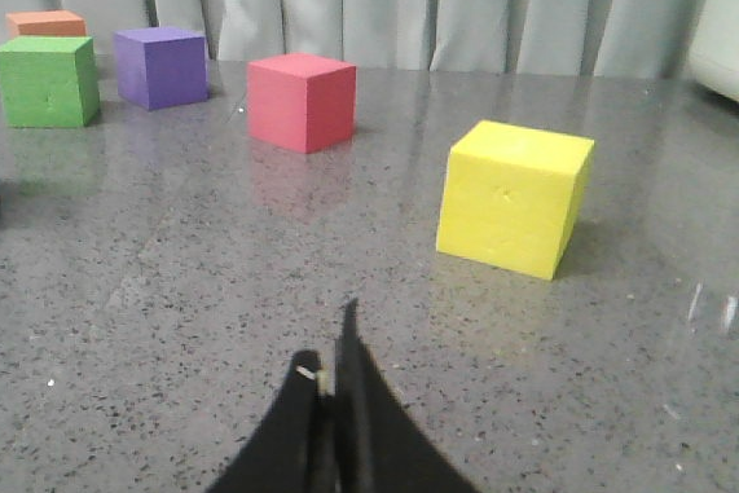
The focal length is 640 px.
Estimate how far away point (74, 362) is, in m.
0.26
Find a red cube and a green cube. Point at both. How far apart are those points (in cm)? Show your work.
Red cube: at (300, 93), depth ≈ 46.4 cm
Green cube: at (47, 74), depth ≈ 49.5 cm
Gap in the image plane ≈ 19.8 cm
Depth gap = 49.5 − 46.4 = 3.1 cm
Straight-line distance = √(gap in the image plane² + depth gap²) = √(19.8² + 3.1²) = 20.0 cm
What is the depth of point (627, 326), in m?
0.29
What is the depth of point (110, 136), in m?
0.50
